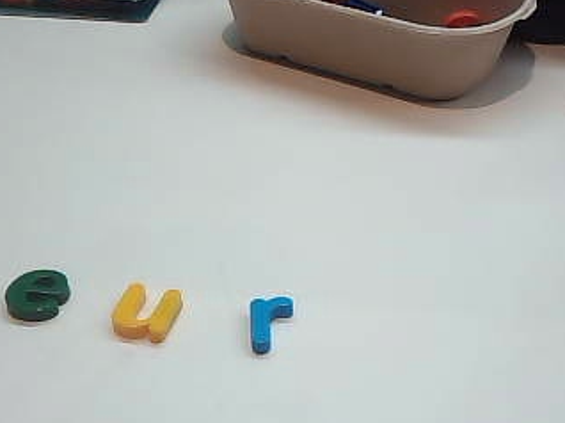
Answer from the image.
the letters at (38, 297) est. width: 0.9 in.
